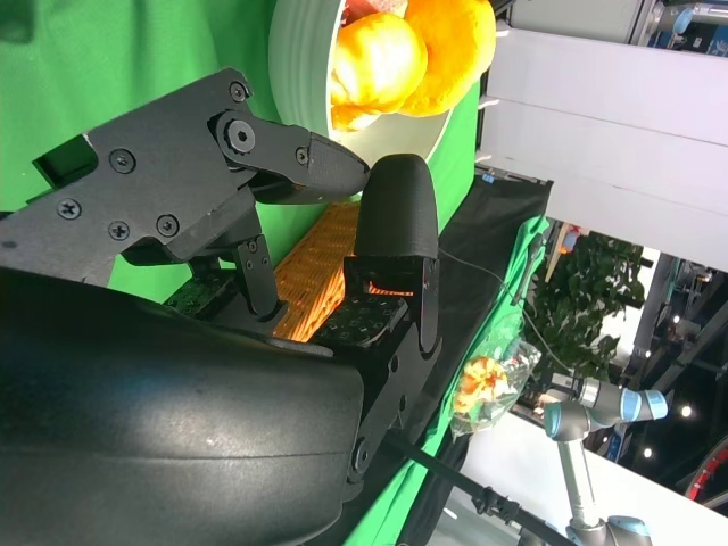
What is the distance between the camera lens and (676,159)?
2023mm

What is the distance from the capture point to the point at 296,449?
0.091 m

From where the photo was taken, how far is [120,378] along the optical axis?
68mm

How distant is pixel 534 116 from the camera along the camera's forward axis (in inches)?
87.50

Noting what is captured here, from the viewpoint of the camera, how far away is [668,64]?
1.791 m

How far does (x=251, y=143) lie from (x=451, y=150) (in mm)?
638

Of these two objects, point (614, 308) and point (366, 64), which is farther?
point (614, 308)

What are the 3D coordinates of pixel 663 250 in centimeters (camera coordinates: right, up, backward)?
(160.3, 11.6, -239.3)

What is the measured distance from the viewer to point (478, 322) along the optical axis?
3.392ft

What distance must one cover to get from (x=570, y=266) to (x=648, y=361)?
3042 mm

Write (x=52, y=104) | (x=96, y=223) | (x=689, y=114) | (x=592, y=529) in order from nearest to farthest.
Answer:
(x=96, y=223) → (x=52, y=104) → (x=592, y=529) → (x=689, y=114)

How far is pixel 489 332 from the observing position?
3.486ft

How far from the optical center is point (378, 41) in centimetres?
29.6

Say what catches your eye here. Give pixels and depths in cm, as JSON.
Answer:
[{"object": "basket", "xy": [313, 266], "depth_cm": 38.9}, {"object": "bowl", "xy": [298, 57], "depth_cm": 27.6}]

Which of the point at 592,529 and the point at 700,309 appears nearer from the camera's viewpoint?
the point at 592,529

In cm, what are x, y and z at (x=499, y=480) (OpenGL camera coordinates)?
(52.3, -84.8, -177.9)

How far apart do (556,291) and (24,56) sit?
453.3 cm

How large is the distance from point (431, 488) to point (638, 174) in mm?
1876
